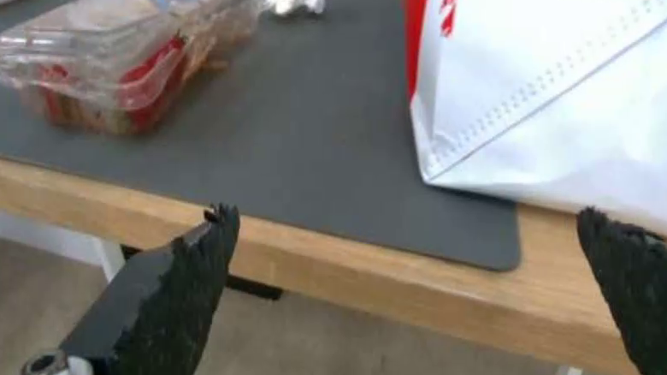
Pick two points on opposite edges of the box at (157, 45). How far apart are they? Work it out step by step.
Real size: about 19.6 cm
Opposite edges: (25, 102), (258, 2)
Apparent size = sqrt((258 - 25)^2 + (102 - 2)^2) = 254 px
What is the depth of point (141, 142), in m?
0.268
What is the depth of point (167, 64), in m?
0.275
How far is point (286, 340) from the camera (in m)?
1.080
